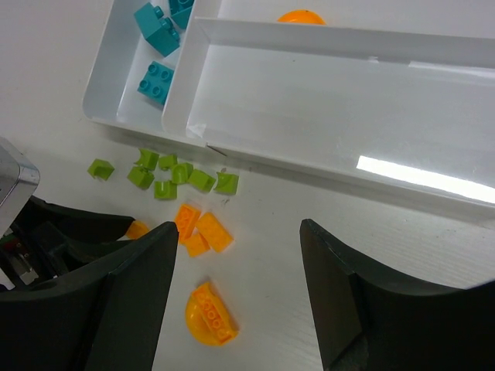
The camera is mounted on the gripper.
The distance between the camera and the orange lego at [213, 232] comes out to 25.3 centimeters.
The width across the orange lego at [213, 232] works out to 1.7 centimeters.
